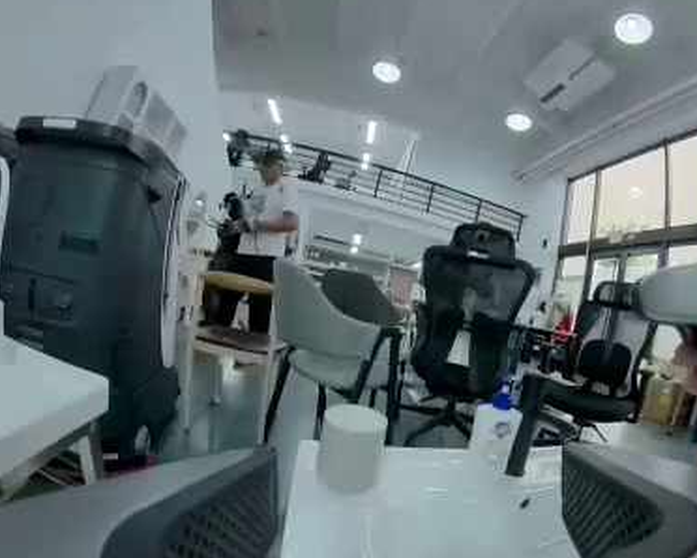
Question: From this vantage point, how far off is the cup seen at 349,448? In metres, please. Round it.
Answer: 0.32 metres

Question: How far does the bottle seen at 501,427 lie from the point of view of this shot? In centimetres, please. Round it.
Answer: 35 centimetres

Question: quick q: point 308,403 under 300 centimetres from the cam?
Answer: yes

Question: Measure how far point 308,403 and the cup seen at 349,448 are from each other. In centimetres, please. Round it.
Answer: 149 centimetres

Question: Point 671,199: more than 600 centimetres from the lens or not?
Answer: no

